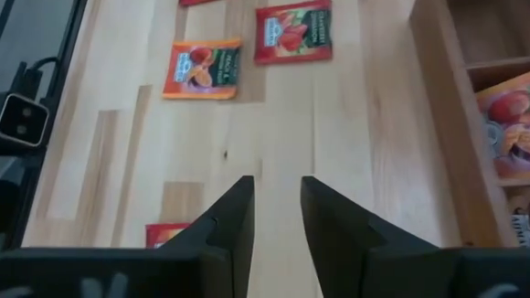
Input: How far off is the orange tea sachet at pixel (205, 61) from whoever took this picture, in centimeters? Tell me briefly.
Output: Approximately 30 cm.
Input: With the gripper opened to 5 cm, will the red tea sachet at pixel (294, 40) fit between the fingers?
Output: no
